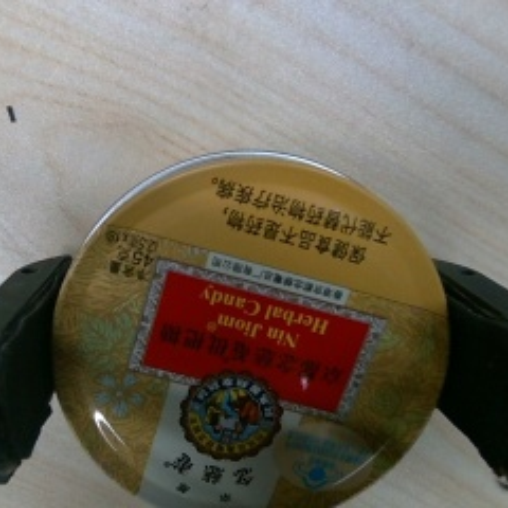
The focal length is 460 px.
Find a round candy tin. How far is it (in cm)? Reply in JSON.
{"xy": [250, 339], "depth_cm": 6.9}
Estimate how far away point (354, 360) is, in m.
0.070
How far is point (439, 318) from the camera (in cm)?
6.9
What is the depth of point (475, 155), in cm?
9.6
